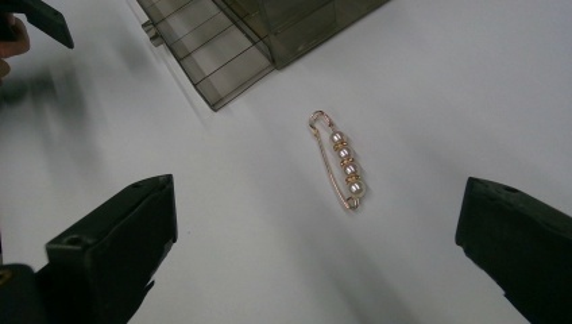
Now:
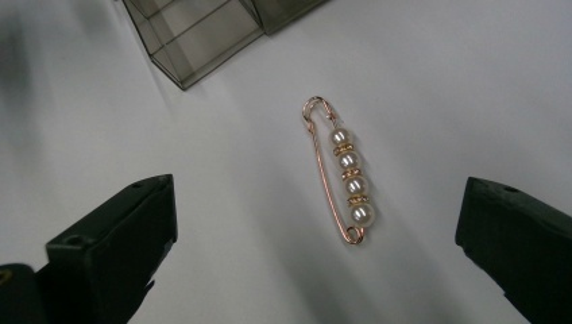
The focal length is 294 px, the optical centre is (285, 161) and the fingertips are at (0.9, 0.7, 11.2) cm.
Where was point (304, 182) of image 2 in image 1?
[312, 171]
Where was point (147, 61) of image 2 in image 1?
[186, 91]
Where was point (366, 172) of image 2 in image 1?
[357, 161]
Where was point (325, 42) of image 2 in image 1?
[322, 73]
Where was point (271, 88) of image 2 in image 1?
[284, 107]
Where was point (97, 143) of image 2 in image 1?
[146, 154]
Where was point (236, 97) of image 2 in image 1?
[257, 115]
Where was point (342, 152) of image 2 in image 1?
[339, 147]
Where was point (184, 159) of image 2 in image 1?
[217, 162]
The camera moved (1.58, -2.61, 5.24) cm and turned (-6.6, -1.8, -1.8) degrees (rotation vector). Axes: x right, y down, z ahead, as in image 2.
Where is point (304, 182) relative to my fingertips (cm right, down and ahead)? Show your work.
In image 1: (312, 171)
Lens distortion: small
Corrected for the turn = (312, 171) rotated by (6.6, 1.8, 1.8) degrees = (322, 138)
Shift in y = 138 - 182 = -44 px
Pixels from centre = 138 - 161 = -23 px
Depth = (focal length × move down - pixels from centre × move ahead) / shift = (294 × (-2.61) - (-23) × 5.24) / (-44) = (-767.34 - (-120.52)) / (-44) = -646.82 / (-44) = 14.7 cm
Right of the camera = (x - centre x) × depth / focal length = (304 - 285) × 14.7 / 294 = 1.0 cm
Down from the camera = (y - centre y) × depth / focal length = (182 - 161) × 14.7 / 294 = 1.1 cm
From the fingertips = (right, down, depth) - fingertips = (1.0, 1.1, 14.7) - (0.9, 0.7, 11.2) = (0.1, 0.4, 3.5) cm
Is that point where the fingertips would close? no
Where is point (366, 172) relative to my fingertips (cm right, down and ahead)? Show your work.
In image 1: (357, 161)
Lens distortion: small
Corrected for the turn = (357, 161) rotated by (6.6, 1.8, 1.8) degrees = (368, 129)
Shift in y = 129 - 172 = -43 px
Pixels from centre = 129 - 161 = -32 px
Depth = (focal length × move down - pixels from centre × move ahead) / shift = (294 × (-2.61) - (-32) × 5.24) / (-43) = (-767.34 - (-167.68)) / (-43) = -599.66 / (-43) = 13.9 cm
Right of the camera = (x - centre x) × depth / focal length = (366 - 285) × 13.9 / 294 = 3.8 cm
Down from the camera = (y - centre y) × depth / focal length = (172 - 161) × 13.9 / 294 = 0.5 cm
From the fingertips = (right, down, depth) - fingertips = (3.8, 0.5, 13.9) - (0.9, 0.7, 11.2) = (2.9, -0.2, 2.7) cm
Is that point where the fingertips would close? no
